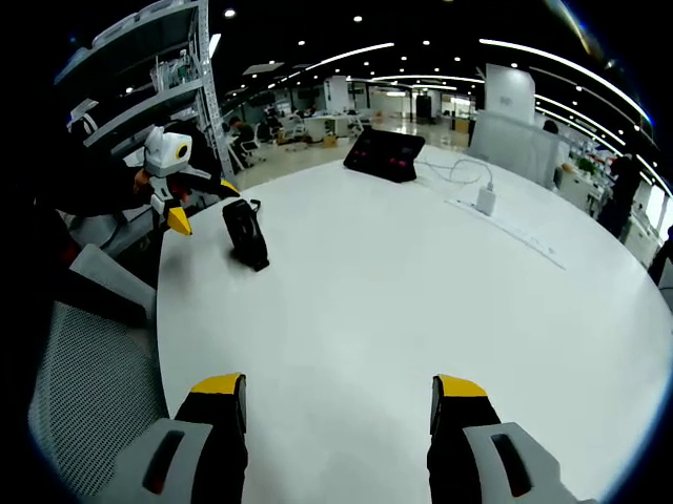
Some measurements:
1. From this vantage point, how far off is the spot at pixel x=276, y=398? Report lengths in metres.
0.169
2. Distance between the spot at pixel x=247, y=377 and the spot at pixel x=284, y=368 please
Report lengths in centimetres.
4.0
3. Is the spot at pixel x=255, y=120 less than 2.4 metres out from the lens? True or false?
False.
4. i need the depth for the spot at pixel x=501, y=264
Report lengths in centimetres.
26.0
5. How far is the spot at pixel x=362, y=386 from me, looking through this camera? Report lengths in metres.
0.172
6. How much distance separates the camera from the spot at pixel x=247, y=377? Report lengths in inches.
7.3
